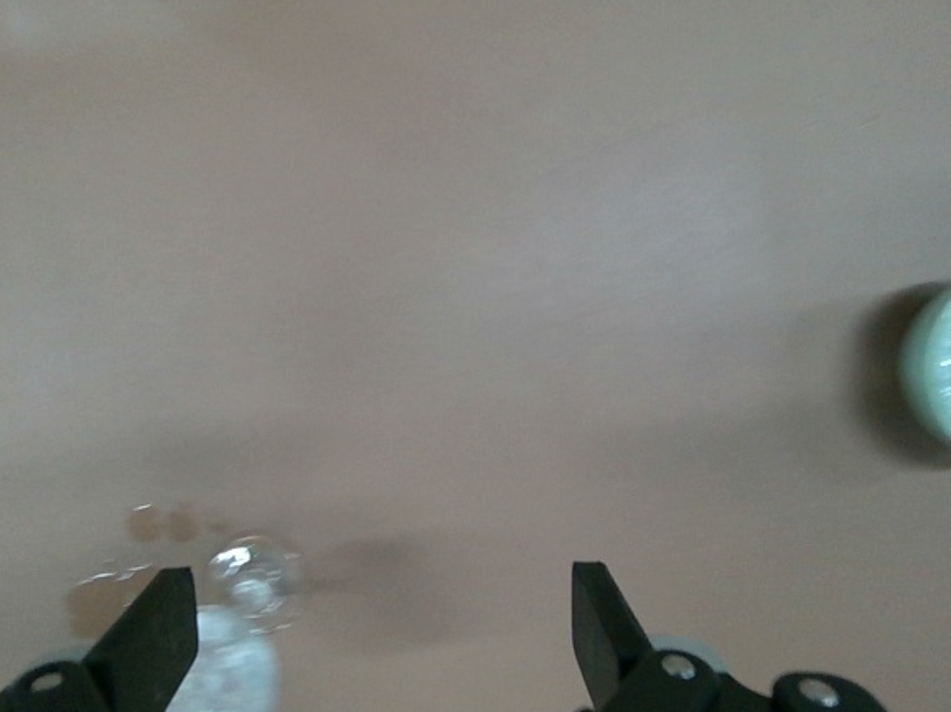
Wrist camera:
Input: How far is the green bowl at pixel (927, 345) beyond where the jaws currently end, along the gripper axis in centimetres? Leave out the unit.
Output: 24.3
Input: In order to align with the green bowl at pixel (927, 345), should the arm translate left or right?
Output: right
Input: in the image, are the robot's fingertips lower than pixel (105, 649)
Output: no
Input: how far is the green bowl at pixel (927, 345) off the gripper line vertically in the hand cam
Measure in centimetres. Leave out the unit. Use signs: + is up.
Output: +3.1
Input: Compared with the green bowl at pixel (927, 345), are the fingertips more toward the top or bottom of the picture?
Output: bottom
